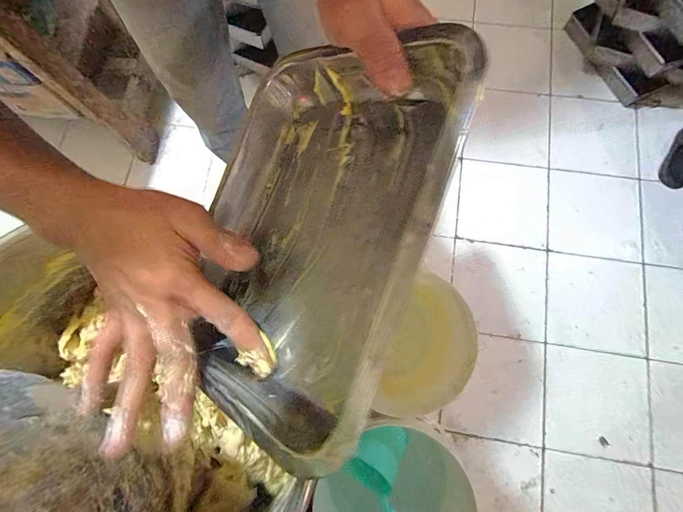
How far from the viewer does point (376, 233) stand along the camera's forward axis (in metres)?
0.22

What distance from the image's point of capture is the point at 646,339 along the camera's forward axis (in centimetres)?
96.3

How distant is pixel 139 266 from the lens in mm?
220

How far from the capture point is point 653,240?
1.03 m

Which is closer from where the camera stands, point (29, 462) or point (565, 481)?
point (29, 462)

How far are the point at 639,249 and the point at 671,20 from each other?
694mm

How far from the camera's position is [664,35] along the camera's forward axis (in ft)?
3.29

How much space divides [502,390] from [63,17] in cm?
165.0

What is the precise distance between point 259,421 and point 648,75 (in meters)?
1.56

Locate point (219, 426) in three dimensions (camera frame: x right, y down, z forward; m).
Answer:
(-0.183, 0.255, 0.485)

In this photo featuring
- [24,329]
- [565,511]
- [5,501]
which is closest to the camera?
[5,501]

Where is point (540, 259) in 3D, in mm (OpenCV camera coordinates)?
(646, 10, 1053)

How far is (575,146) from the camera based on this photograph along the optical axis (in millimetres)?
1161

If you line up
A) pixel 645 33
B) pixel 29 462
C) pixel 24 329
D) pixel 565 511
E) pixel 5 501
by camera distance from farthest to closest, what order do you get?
pixel 645 33, pixel 565 511, pixel 24 329, pixel 29 462, pixel 5 501

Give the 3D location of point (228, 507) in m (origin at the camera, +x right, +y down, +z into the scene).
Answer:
(-0.176, 0.391, 0.503)

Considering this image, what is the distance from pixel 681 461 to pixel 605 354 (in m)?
0.30

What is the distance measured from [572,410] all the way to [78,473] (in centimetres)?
114.2

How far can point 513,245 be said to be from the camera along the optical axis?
108.1cm

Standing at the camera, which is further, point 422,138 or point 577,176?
point 577,176

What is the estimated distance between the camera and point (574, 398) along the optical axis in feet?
3.10

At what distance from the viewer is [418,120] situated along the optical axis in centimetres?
21.5

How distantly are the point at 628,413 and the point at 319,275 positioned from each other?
117.6 cm

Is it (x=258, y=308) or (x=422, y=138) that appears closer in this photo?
(x=422, y=138)
